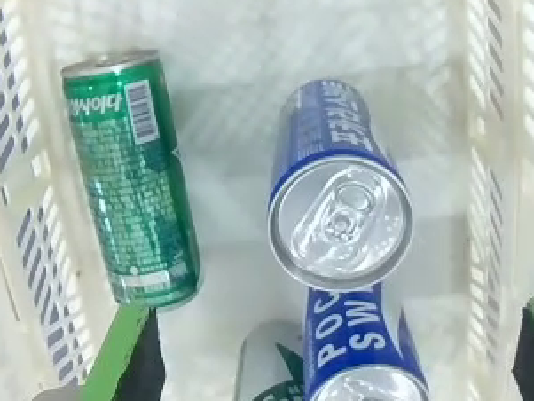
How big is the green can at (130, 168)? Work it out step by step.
True span ≈ 13.0 cm
Endpoints: (108, 55), (158, 307)
Span in the image = √((158 − 108)² + (307 − 55)²) = 257 px
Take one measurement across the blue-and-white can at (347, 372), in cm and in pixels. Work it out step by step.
True span ≈ 4.7 cm
Endpoints: (306, 375), (420, 369)
Span in the image = √((420 − 306)² + (375 − 369)²) = 114 px
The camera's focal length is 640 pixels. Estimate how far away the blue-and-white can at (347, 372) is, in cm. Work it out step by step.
Depth = focal length × true span / span in the image = 640 × 4.7 / 114 = 26.4 cm
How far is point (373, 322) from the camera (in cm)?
26.4
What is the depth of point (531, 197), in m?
0.243
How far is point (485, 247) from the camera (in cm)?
33.4
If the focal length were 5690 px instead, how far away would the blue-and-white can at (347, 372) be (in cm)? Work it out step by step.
Depth = focal length × true span / span in the image = 5690 × 4.7 / 114 = 234.6 cm
